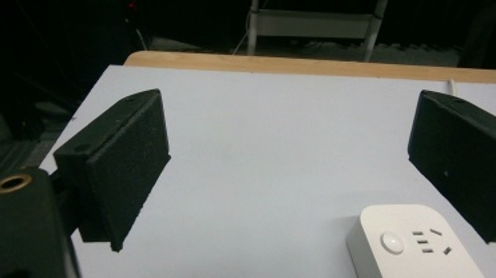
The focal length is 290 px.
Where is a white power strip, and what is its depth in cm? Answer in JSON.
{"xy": [404, 243], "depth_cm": 19.6}
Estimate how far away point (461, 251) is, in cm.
19.5
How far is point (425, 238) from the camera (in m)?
0.20
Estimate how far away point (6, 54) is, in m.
1.05
